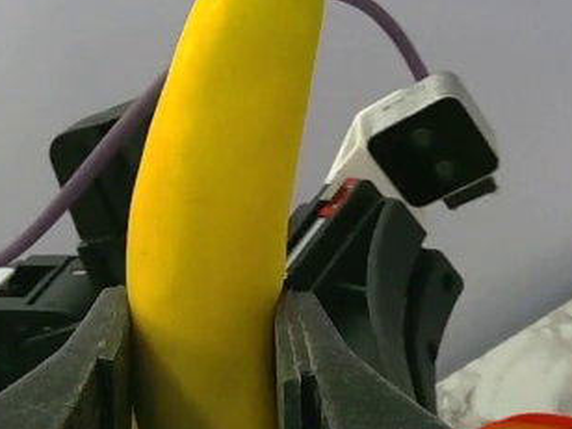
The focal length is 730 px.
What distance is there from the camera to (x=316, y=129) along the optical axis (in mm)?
670

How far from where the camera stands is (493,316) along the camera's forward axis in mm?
719

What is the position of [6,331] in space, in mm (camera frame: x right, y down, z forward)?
(-130, 54, 332)

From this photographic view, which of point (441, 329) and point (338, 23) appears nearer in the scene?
point (441, 329)

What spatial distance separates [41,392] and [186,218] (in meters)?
0.04

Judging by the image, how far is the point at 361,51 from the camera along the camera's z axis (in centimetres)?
65.5

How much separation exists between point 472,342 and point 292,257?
1.658 feet

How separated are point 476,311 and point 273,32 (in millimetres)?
634

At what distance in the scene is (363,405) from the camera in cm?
8.7

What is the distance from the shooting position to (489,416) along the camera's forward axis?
0.61 meters

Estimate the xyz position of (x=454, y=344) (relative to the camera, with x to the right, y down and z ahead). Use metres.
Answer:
(0.164, 0.127, 0.725)

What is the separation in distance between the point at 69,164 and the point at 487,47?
45.2 centimetres

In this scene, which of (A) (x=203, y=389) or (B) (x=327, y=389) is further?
(A) (x=203, y=389)

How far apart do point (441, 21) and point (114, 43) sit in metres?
0.29

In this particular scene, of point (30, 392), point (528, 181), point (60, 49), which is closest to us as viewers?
point (30, 392)

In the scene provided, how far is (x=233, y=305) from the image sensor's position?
0.13m

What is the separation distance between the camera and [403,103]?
0.29m

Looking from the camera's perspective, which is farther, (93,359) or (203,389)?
(203,389)

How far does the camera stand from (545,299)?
0.71m

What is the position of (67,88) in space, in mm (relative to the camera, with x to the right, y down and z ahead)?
(-194, -112, 639)

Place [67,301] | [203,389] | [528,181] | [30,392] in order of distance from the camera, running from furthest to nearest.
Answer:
[528,181], [67,301], [203,389], [30,392]

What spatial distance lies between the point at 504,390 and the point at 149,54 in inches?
16.58

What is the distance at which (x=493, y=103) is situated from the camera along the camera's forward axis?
0.67m
